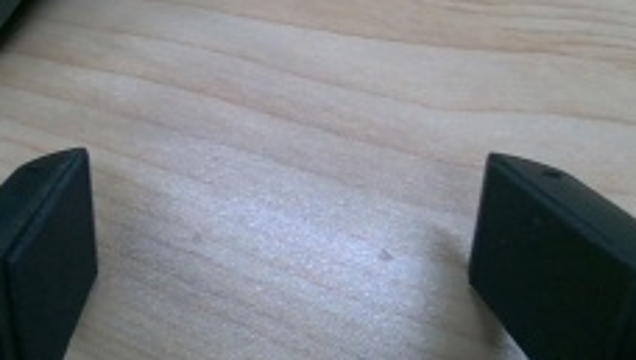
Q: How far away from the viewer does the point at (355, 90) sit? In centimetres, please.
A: 12.6 centimetres
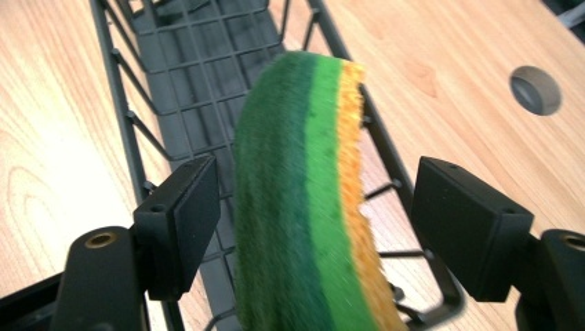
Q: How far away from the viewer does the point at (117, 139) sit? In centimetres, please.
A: 20.1 centimetres
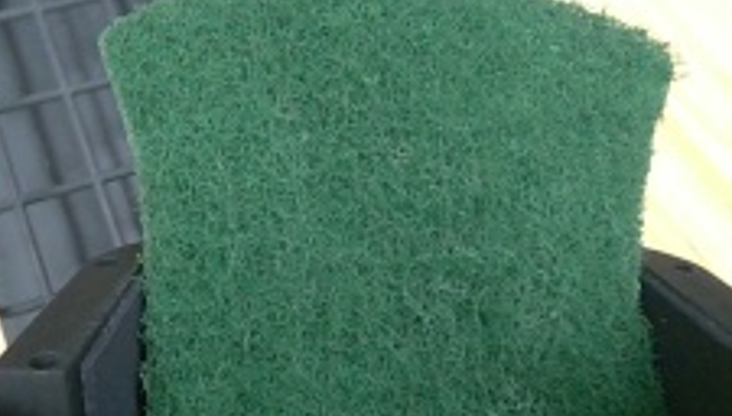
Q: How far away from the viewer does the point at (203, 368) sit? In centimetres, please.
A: 7.4 centimetres
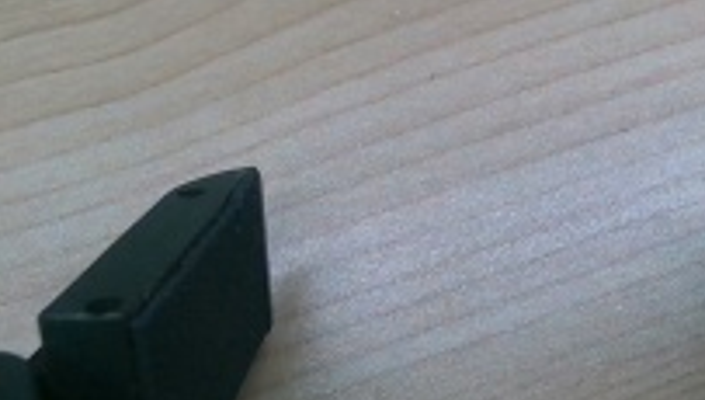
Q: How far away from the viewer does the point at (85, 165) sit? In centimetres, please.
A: 12.8 centimetres
